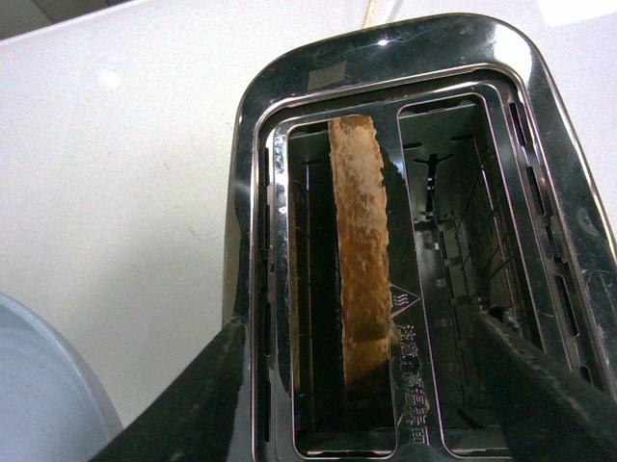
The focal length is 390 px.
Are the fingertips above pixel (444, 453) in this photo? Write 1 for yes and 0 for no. 1
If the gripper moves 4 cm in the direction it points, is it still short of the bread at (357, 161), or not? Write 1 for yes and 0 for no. 1
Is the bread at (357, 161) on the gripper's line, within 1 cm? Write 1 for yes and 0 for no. 0
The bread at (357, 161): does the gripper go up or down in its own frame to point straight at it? up
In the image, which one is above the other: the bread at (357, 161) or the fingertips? the bread at (357, 161)
